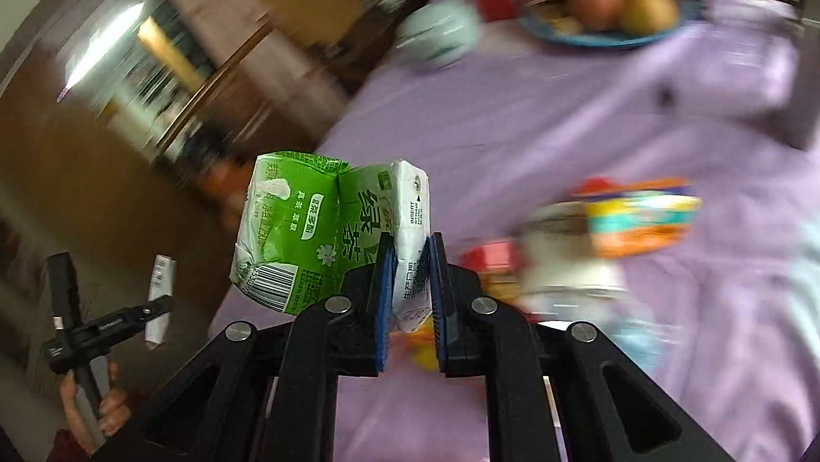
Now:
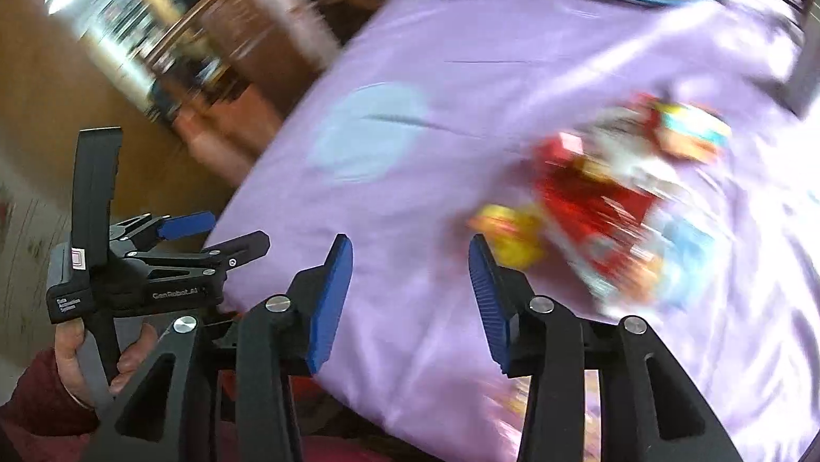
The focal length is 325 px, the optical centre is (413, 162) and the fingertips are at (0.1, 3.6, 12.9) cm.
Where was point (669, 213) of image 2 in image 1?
[606, 319]
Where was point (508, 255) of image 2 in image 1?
[426, 362]
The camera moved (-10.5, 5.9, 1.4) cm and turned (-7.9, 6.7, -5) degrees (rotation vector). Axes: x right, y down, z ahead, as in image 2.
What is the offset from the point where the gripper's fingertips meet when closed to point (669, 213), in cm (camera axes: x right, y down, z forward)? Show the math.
In image 1: (606, 319)
Lens distortion: too large to triangulate
Depth by eye ≈ 21.3 cm
Right of the camera ≈ 22.0 cm
Down from the camera ≈ 4.4 cm
From the fingertips = (right, down, depth) - fingertips = (22.0, 4.4, 21.3) - (0.1, 3.6, 12.9) = (21.9, 0.8, 8.4) cm
Between the fingers? no
